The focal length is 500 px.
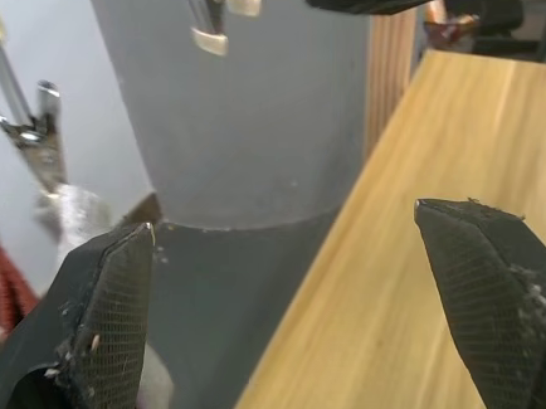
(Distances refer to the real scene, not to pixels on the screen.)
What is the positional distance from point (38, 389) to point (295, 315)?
11.28 inches

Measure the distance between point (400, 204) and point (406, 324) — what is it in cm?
11.2

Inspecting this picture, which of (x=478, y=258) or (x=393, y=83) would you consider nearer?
(x=478, y=258)

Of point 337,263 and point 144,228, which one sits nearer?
point 144,228

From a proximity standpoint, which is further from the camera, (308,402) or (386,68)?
(386,68)

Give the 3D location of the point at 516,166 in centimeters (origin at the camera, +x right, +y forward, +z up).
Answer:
(20.8, 43.1, 3.2)

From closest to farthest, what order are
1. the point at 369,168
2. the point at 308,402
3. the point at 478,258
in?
1. the point at 478,258
2. the point at 308,402
3. the point at 369,168

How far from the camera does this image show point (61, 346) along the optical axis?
62mm

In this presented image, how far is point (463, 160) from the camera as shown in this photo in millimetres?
440

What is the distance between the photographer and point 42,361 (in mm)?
60

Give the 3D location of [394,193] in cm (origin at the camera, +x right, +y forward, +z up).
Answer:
(10.1, 41.7, 0.9)

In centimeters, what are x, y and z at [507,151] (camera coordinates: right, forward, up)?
(20.8, 44.5, 4.7)

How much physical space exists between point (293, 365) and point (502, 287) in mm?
255

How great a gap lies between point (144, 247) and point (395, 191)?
1.129 ft

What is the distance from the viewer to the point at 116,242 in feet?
0.279

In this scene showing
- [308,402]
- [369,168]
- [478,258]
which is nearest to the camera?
[478,258]

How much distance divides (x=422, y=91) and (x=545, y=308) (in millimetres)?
491

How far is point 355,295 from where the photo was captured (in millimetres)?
348

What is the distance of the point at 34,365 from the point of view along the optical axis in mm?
60

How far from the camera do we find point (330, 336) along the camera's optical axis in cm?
32.5

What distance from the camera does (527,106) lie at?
0.491m

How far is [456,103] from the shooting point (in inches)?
19.84

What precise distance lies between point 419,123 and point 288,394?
296mm
